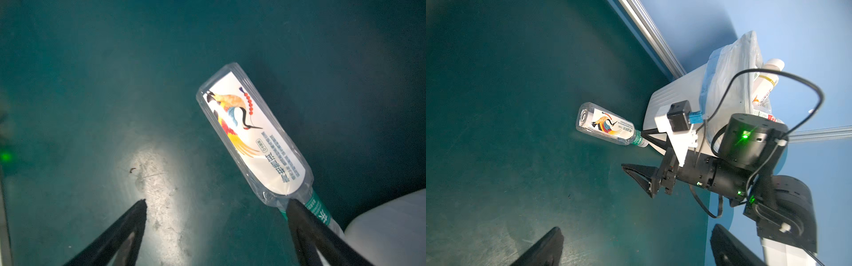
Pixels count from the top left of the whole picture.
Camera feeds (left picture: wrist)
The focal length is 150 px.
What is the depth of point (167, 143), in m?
0.214
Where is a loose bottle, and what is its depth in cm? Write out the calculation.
Location: (251, 133)
Edge pixels: (244, 175), (294, 143)
Size in the image = sqrt((294 - 244)^2 + (175 - 143)^2) = 59 px
True size ≈ 5.4 cm
Depth = focal length * true size / size in the image = 150 * 5.4 / 59 = 13.7 cm
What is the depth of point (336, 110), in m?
0.192
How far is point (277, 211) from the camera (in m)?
0.187
